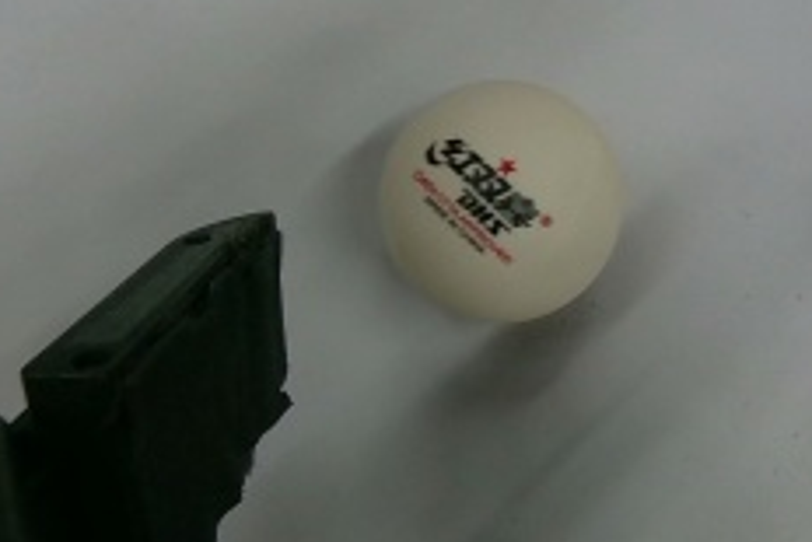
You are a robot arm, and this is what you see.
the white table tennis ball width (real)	35 mm
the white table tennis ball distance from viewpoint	105 mm
